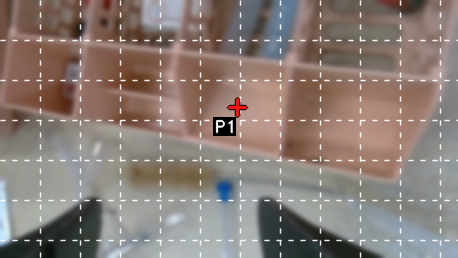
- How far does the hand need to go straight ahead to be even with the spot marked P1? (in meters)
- 0.143 meters
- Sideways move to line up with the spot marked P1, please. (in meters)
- Right 0.048 meters
